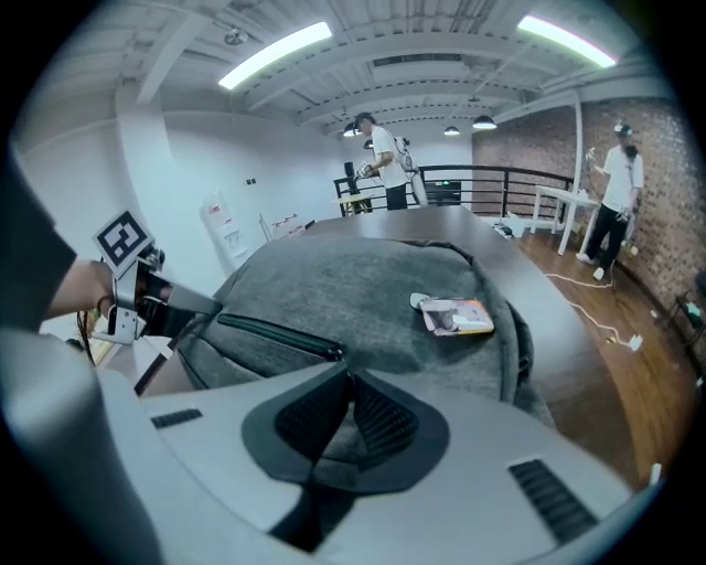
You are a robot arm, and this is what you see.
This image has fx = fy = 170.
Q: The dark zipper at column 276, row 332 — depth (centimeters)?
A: roughly 13.2 cm
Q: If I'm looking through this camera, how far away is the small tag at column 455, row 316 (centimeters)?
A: roughly 14.1 cm
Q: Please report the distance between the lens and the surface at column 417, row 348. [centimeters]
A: roughly 13.6 cm
